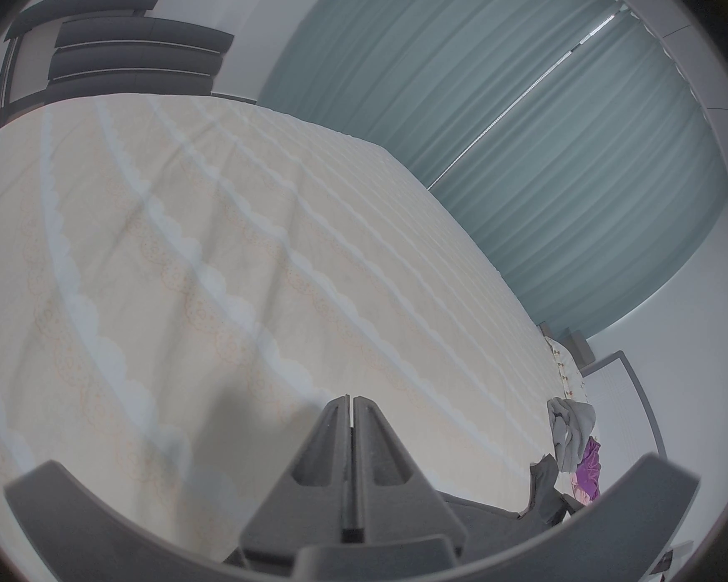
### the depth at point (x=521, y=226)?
About 114.4 centimeters.

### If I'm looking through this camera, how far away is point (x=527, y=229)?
Depth: 113.5 centimeters.

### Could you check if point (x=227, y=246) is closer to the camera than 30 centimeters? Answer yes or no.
yes

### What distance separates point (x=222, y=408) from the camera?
I'd estimate 9.1 centimeters.

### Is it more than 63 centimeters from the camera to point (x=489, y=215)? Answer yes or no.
yes

